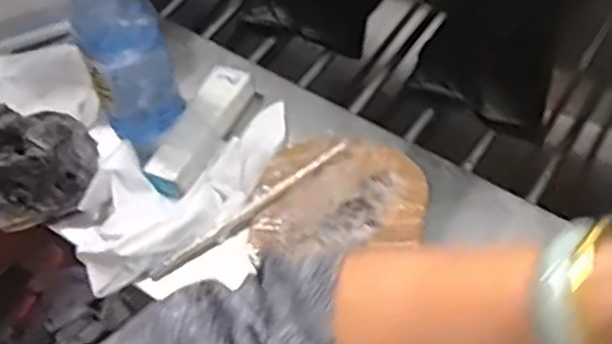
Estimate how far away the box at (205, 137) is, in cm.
65.3
